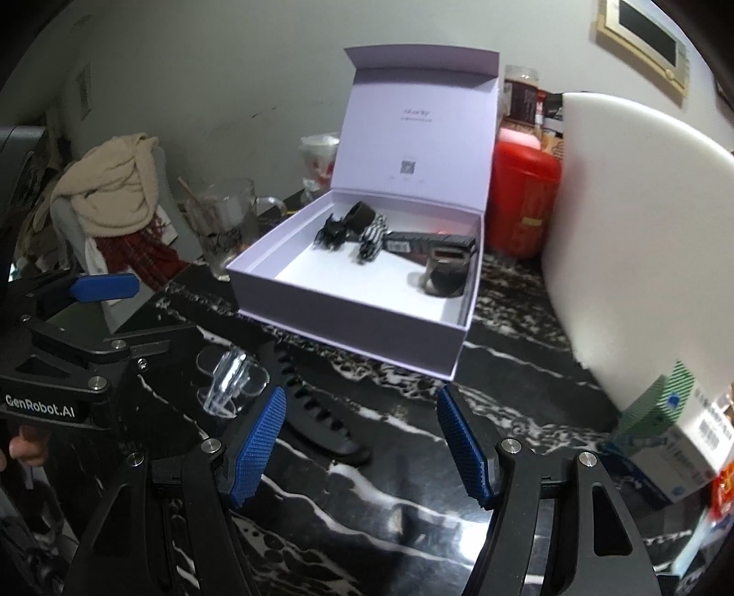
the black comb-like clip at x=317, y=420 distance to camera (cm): 18.5
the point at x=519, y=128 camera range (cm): 32.3
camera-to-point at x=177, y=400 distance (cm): 20.4
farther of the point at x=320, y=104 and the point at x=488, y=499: point at x=320, y=104
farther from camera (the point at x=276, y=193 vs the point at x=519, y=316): point at x=276, y=193
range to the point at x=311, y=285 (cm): 31.6
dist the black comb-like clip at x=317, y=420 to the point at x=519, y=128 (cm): 48.0
